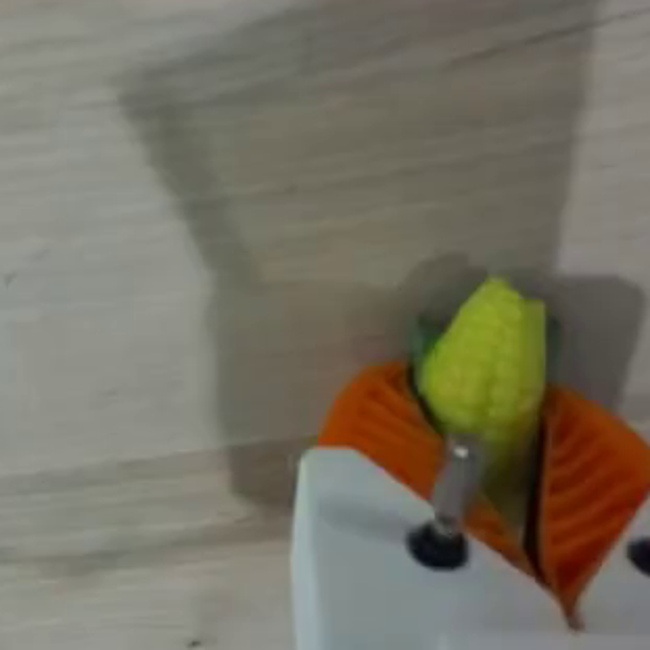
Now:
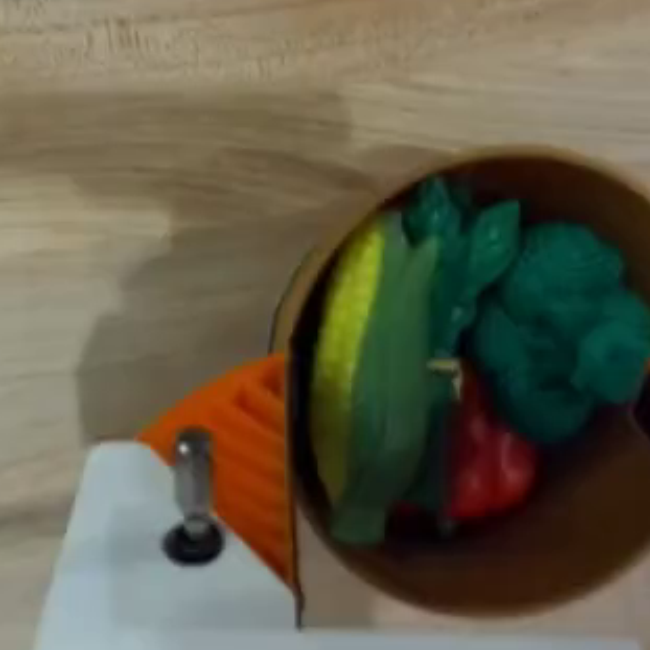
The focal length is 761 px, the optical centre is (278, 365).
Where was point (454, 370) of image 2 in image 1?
moved
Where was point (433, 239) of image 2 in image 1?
moved
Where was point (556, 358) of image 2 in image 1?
moved
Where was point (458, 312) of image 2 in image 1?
moved
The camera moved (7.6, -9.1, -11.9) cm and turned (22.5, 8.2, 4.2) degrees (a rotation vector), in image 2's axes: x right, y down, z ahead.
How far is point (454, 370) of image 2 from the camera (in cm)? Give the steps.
Match in image 1: it moved, so can't triangulate
Depth by eye ≈ 22.7 cm
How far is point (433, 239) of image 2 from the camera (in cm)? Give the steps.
Match in image 1: it moved, so can't triangulate
Depth by eye ≈ 21.4 cm
